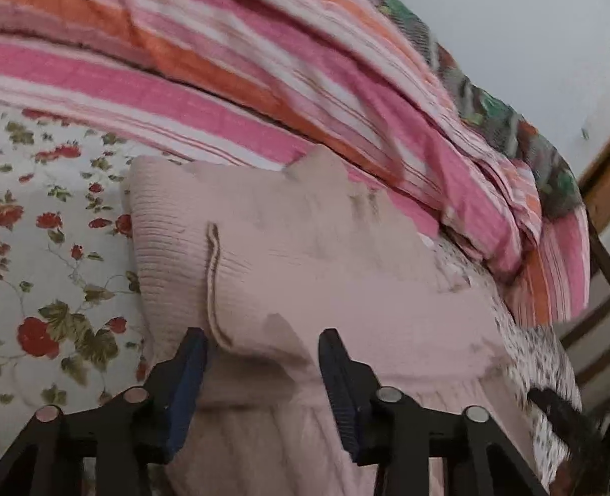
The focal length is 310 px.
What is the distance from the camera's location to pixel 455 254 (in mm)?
510

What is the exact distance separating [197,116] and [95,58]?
139 mm

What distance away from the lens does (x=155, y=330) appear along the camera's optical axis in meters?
0.114

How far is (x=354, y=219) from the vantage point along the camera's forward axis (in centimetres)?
30.4

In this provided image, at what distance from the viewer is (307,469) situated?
0.353 feet

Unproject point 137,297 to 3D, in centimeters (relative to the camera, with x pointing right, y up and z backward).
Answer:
(-7.8, -2.3, -12.9)

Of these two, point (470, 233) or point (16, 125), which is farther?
point (470, 233)

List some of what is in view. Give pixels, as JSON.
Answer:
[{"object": "pink knit garment", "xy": [319, 271]}]

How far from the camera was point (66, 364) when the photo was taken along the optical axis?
8.6 cm

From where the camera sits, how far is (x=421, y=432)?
65mm

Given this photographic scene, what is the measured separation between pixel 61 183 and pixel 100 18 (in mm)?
194

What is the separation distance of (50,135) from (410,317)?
11.42 inches

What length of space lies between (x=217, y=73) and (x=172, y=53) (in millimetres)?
50

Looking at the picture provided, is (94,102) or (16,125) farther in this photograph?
(94,102)

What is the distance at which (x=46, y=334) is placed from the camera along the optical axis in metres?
0.087

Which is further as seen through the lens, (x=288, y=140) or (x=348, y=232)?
(x=288, y=140)

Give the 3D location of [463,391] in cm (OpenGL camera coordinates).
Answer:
(12.3, -10.5, -19.3)

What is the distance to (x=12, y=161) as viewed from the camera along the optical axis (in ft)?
0.390
